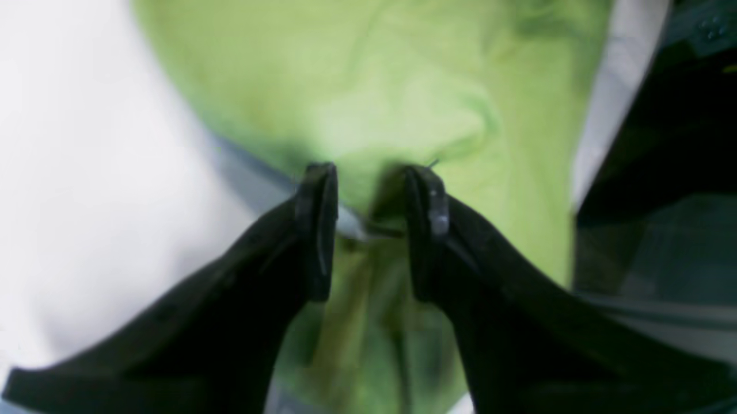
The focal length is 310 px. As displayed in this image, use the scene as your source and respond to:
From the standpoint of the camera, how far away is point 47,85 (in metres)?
0.112

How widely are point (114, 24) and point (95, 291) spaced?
0.103 m

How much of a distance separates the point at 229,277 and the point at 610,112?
25.1 centimetres

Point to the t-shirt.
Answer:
(403, 86)

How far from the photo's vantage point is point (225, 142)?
0.129 m

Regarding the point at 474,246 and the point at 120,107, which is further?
the point at 120,107

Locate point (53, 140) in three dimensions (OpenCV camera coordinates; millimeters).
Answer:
(-117, -26, 112)

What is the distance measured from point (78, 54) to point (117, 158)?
0.134 ft

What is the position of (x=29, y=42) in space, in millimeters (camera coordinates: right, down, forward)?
(-125, -61, 110)

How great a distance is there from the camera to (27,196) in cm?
10.9

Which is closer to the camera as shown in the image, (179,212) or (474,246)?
(474,246)

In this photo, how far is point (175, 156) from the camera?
125 millimetres

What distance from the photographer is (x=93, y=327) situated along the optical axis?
0.114m

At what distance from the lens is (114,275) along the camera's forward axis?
11.7cm

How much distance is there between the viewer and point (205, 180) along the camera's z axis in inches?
5.03

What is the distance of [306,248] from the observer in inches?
3.30
